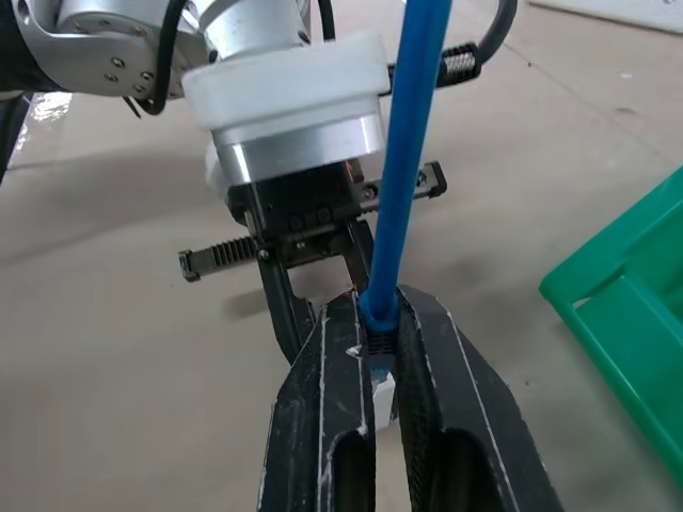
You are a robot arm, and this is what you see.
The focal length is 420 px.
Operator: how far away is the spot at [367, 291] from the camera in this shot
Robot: 3.3 in.
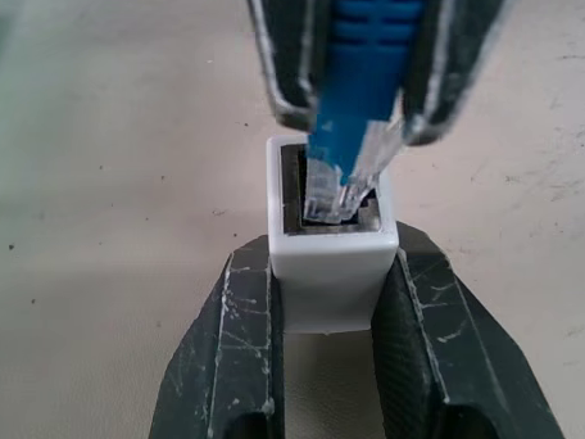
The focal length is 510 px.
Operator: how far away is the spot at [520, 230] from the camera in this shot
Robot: 4.5 in.
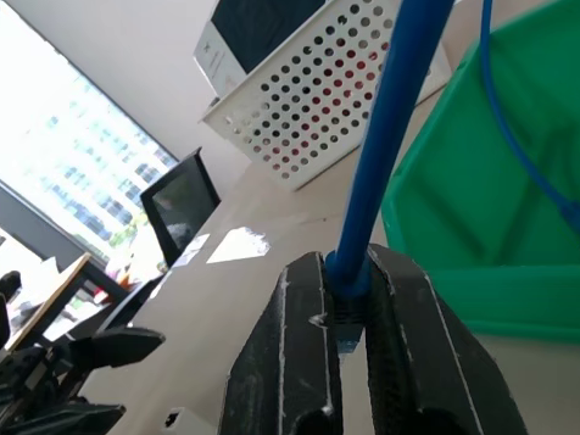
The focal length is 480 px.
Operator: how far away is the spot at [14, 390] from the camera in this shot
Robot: 11.6 in.
